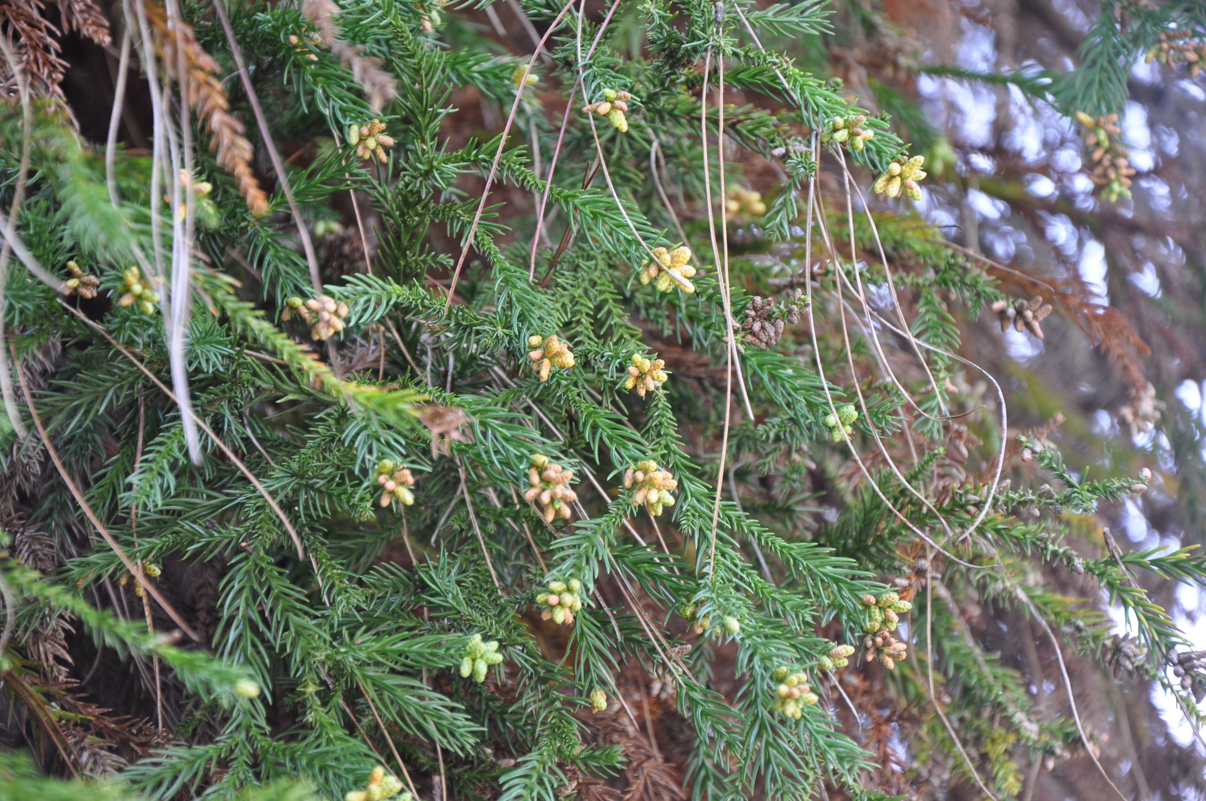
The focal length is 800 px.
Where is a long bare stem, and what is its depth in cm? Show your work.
Location: (92, 514)
Edges: (10, 343), (193, 639)
Size in pixels = sqrt((193 - 10)^2 + (639 - 343)^2) = 348 px
Real size ≈ 11.0 cm
Depth = focal length * real size / size in pixels = 800 * 11.0 / 348 = 25.3 cm
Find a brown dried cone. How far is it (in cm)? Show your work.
Location: (768, 319)
Edges: (737, 346), (802, 293)
Size in pixels = sqrt((802 - 737)^2 + (346 - 293)^2) = 84 px
Real size ≈ 3.0 cm
Depth = focal length * real size / size in pixels = 800 * 3.0 / 84 = 28.6 cm
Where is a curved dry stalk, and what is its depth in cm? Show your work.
Location: (721, 280)
Edges: (710, 48), (714, 573)
Size in pixels = sqrt((714 - 710)^2 + (573 - 48)^2) = 525 px
Real size ≈ 18.7 cm
Depth = focal length * real size / size in pixels = 800 * 18.7 / 525 = 28.5 cm
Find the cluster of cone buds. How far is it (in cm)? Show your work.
Location: (1107, 156)
Edges: (1082, 111), (1118, 197)
Size in pixels = sqrt((1118 - 1082)^2 + (197 - 111)^2) = 93 px
Real size ≈ 4.5 cm
Depth = focal length * real size / size in pixels = 800 * 4.5 / 93 = 38.7 cm
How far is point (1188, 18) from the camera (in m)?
0.38
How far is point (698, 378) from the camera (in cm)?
33.3
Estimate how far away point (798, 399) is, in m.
0.28
